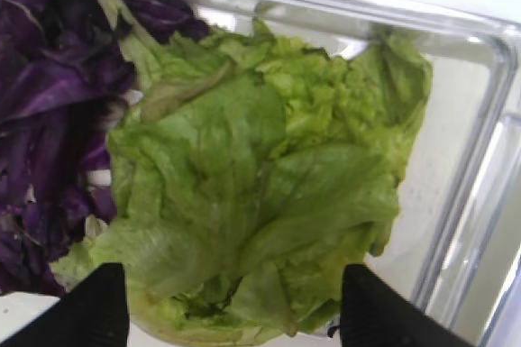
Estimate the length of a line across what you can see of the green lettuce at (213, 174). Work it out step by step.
Physical span ≈ 9.1 cm
Edges: (112, 156), (397, 209)
Span in the image = √((397 - 112)² + (209 - 156)²) = 290 px
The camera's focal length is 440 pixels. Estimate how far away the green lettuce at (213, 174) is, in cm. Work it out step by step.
Depth = focal length · physical span / span in the image = 440 · 9.1 / 290 = 13.8 cm
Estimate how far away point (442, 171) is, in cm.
16.2
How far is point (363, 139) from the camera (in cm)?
14.4
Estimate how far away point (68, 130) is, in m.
0.151
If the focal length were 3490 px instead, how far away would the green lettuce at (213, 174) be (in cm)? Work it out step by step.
Depth = focal length · physical span / span in the image = 3490 · 9.1 / 290 = 109.5 cm
